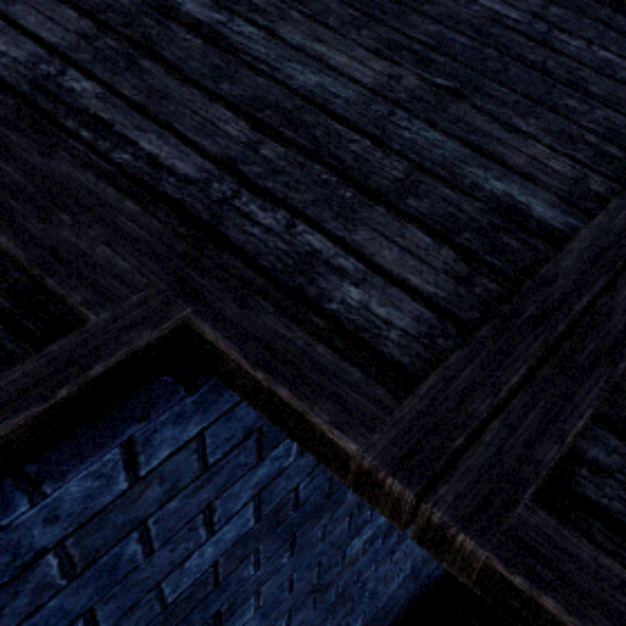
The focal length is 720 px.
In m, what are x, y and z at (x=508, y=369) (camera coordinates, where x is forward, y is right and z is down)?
(1.67, 0.47, 0.13)

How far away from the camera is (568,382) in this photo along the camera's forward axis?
5.40 feet

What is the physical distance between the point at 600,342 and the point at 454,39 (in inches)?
66.1

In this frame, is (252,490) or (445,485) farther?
(252,490)

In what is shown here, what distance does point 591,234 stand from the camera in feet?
6.61

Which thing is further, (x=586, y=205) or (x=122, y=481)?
(x=586, y=205)

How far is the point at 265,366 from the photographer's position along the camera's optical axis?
166 cm

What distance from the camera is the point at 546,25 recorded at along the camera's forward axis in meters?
3.04

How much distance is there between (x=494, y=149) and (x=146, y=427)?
55.3 inches

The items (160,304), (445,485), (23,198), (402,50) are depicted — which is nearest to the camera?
(445,485)

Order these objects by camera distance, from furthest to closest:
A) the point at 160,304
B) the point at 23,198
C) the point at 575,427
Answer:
the point at 23,198 → the point at 160,304 → the point at 575,427

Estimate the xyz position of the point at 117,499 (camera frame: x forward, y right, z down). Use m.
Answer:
(1.83, -0.42, 0.42)

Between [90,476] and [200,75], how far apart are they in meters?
1.43

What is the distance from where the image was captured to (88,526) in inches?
71.1

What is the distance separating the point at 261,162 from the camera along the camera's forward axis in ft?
7.27

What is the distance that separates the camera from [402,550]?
4915 millimetres

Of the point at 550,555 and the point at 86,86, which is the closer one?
the point at 550,555

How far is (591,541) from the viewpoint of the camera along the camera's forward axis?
4.65 ft

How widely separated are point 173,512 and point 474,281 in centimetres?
102

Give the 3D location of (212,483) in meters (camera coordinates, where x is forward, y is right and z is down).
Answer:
(2.16, -0.26, 0.47)

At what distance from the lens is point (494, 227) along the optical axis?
207 cm

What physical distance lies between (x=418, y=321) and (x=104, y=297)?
0.74 m

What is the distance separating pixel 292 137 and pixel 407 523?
1.30 metres
